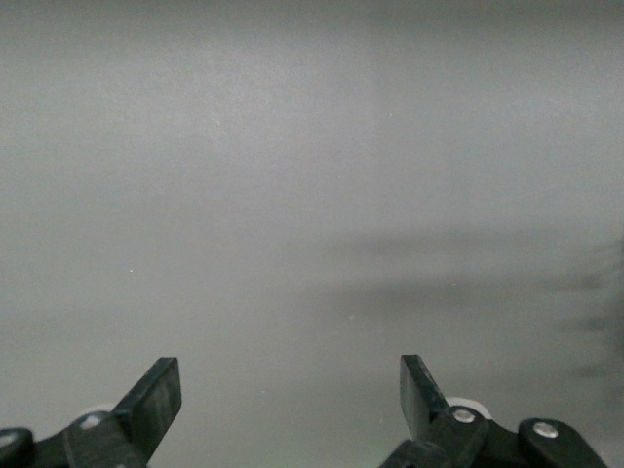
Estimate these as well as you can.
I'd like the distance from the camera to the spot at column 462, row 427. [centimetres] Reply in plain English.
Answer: The spot at column 462, row 427 is at a depth of 9.9 cm.
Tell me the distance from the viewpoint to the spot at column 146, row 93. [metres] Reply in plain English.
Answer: Measured from the camera, the spot at column 146, row 93 is 0.492 m away.
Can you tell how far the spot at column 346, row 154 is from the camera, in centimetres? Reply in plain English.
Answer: From where the picture was taken, the spot at column 346, row 154 is about 50.7 cm away.
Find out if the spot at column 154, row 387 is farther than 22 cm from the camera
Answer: no
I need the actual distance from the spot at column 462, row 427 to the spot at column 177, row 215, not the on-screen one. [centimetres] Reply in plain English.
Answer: Measured point to point, the spot at column 462, row 427 and the spot at column 177, row 215 are 49.2 cm apart.
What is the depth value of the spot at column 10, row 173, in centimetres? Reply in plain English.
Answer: Along the camera's viewing axis, the spot at column 10, row 173 is 51.4 cm out.
